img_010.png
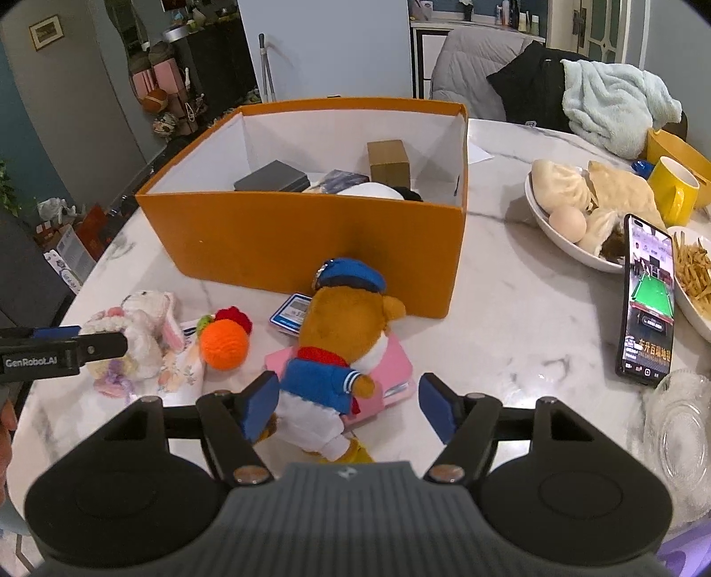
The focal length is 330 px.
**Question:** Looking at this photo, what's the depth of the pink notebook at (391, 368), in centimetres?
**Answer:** Approximately 23.2 centimetres.

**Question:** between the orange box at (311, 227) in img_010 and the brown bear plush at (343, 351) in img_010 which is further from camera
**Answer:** The orange box, it's more distant.

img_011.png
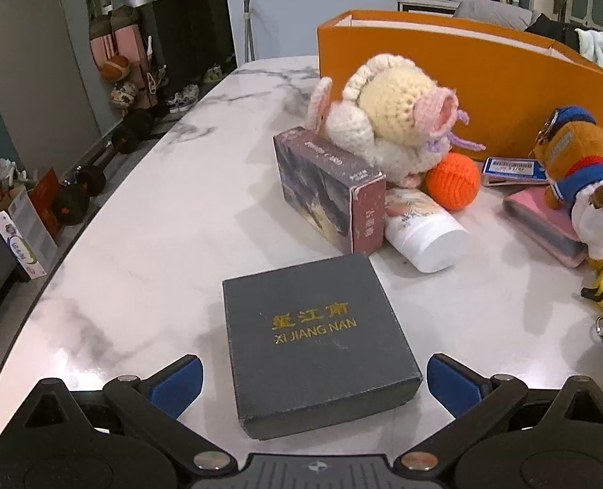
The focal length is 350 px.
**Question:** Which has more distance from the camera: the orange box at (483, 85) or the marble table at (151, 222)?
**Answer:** I'd go with the marble table.

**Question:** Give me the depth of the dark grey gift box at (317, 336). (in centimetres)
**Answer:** Somewhere near 13.0 centimetres.

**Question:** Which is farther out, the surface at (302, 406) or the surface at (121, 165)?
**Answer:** My answer is the surface at (121, 165).

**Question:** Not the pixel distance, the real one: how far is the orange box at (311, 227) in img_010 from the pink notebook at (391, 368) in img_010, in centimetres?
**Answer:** The distance is about 11.5 centimetres.

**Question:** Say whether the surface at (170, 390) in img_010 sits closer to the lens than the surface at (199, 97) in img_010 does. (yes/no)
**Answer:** yes

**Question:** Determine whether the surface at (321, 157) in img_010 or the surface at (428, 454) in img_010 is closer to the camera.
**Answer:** It looks like the surface at (428, 454) in img_010 is nearer.

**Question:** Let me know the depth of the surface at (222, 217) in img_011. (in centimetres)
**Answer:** Around 25.2 centimetres.

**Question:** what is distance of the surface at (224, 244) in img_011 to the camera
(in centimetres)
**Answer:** It's 22.8 centimetres away.

